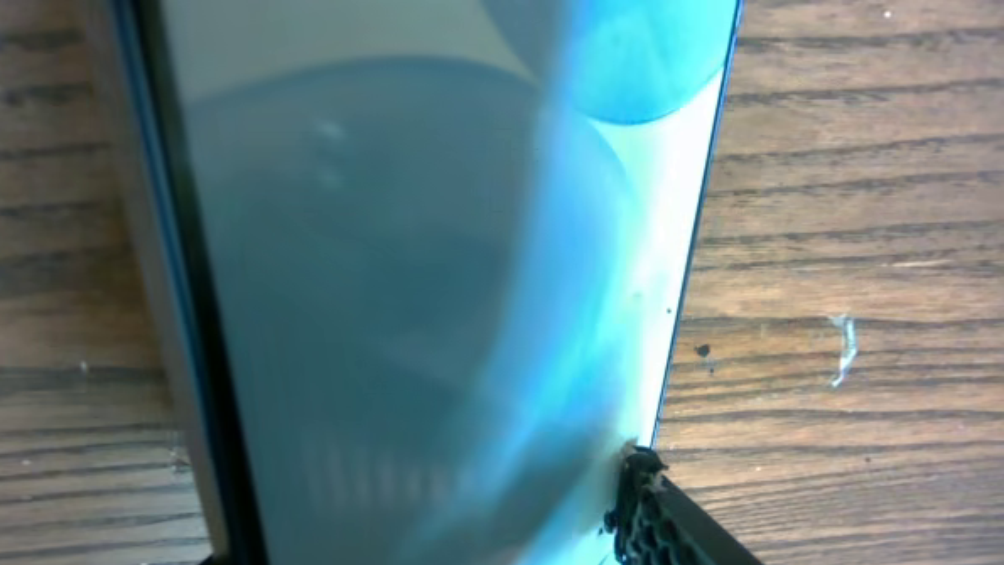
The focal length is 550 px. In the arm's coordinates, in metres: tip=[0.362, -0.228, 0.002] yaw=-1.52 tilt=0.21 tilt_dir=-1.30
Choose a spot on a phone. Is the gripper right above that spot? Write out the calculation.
Phone: at (417, 162)
Going straight down, the gripper lands at: (459, 499)
Gap right in the image ≈ -0.007 m
Gap up in the image ≈ 0.058 m
Image right, in the arm's axes = (cos(yaw), sin(yaw)) = (cos(-1.52), sin(-1.52)) = (0.051, -0.999)
Image up, in the arm's axes = (-sin(yaw), cos(yaw)) = (0.999, 0.051)
Move = gap right * image right + gap up * image up = -0.007 * (0.051, -0.999) + 0.058 * (0.999, 0.051) = (0.058, 0.010) m
Target = tip + move = (0.362, -0.228) + (0.058, 0.010) = (0.420, -0.218) m
Distance to move = sqrt(0.058^2 + 0.010^2) = 0.059 m
Lined up (within 0.02 m)? 0.059 >= 0.02, so no
